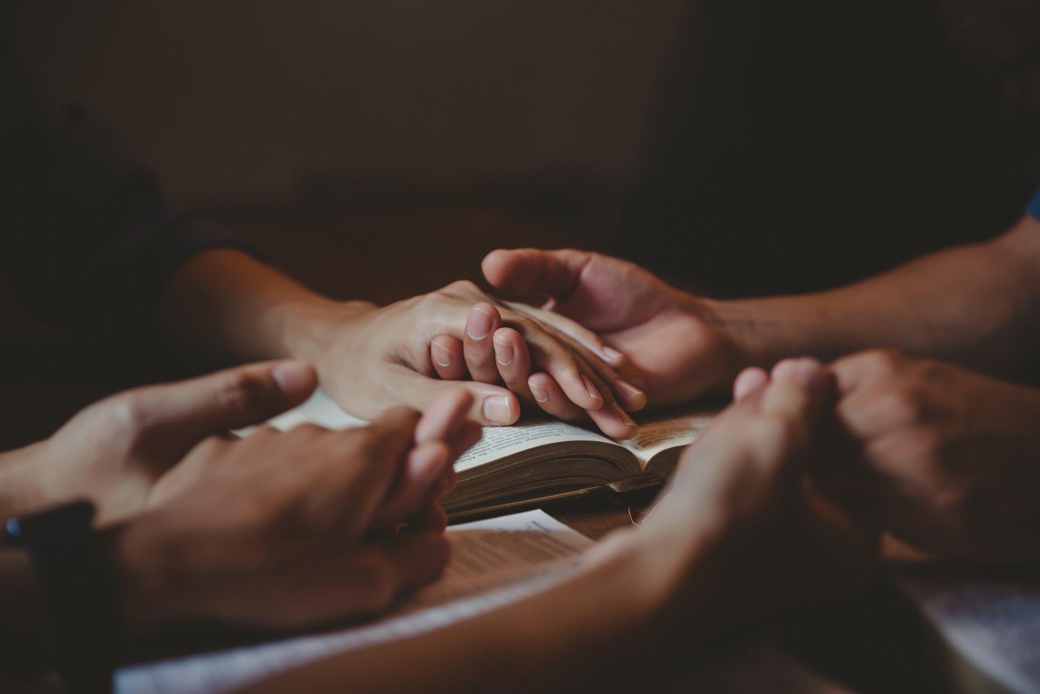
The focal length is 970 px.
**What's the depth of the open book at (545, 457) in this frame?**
53.7 centimetres

